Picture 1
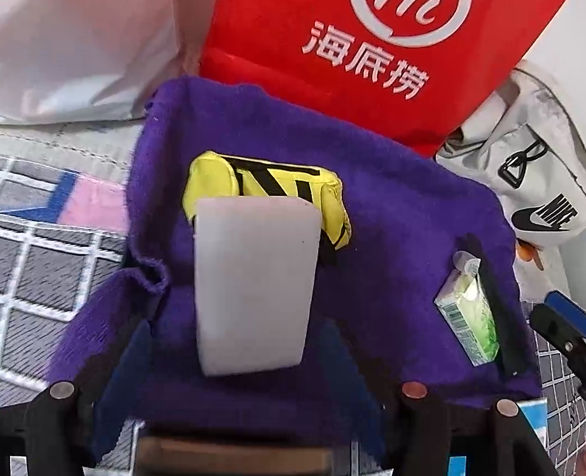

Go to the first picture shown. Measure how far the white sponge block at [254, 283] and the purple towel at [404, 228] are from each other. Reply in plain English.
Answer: Roughly 182 mm.
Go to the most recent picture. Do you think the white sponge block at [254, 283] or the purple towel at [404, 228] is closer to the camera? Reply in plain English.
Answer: The white sponge block, it seems.
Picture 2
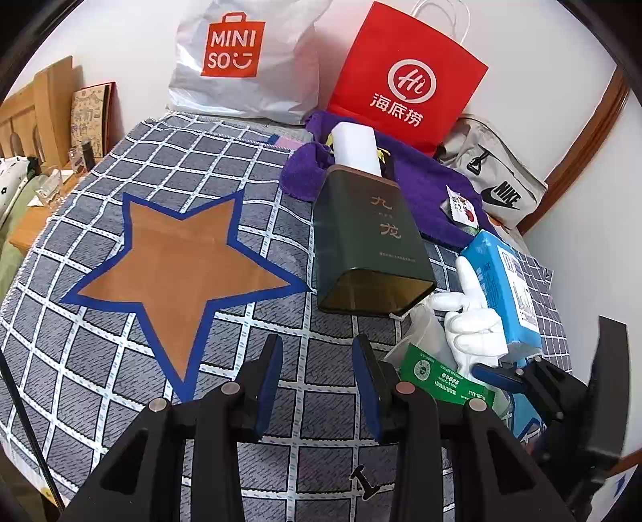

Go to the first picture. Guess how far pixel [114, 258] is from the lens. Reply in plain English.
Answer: About 170 mm from the camera.
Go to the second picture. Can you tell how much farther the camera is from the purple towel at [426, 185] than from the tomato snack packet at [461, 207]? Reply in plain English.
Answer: 62 mm.
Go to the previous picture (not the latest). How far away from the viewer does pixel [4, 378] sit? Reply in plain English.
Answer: About 114 mm from the camera.
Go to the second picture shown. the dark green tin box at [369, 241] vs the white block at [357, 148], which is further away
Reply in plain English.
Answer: The white block is further.
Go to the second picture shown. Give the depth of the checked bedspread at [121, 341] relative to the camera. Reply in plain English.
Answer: Estimated at 125 mm.
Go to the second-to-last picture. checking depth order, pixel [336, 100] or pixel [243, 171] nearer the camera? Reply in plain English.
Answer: I'd say pixel [243, 171].
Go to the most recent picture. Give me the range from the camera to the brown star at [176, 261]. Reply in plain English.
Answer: The camera is 171 mm from the brown star at [176, 261].
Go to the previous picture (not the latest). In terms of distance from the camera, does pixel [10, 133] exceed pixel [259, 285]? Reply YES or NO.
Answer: YES.
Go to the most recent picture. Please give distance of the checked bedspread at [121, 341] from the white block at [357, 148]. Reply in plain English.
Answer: It's about 300 mm.
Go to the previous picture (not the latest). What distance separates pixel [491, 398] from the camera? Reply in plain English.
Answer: Roughly 222 mm from the viewpoint.
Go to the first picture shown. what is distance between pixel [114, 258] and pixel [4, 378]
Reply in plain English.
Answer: Estimated: 93 mm.
